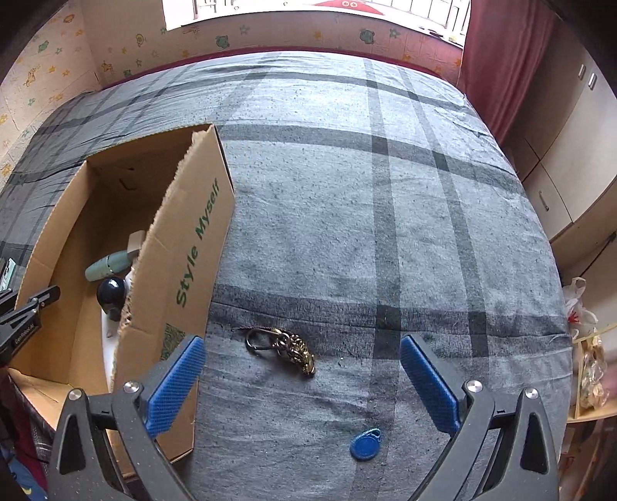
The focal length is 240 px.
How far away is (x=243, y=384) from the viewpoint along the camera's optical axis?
0.634 ft

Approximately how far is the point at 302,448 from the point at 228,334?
129 millimetres

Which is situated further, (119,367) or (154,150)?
(154,150)

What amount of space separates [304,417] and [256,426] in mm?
45

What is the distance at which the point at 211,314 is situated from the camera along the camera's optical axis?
0.22 meters

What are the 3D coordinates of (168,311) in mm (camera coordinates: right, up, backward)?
(-96, -31, -145)

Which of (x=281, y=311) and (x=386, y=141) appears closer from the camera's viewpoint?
(x=281, y=311)

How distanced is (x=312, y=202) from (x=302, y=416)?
0.776 ft

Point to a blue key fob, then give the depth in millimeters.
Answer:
(365, 447), 164 millimeters

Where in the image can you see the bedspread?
[346, 192]

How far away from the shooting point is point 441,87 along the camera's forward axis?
498 millimetres

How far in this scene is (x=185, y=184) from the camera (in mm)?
158

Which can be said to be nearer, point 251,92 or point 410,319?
point 410,319

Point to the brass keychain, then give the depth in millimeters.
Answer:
(285, 346), 199 millimeters

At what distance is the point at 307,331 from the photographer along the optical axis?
0.22 m

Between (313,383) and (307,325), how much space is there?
0.06 metres

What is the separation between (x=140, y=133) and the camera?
392 millimetres

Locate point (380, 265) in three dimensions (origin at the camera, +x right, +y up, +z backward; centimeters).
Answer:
(8.2, 0.2, -24.8)

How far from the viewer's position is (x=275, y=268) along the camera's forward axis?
0.811 feet

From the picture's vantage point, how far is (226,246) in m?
0.26
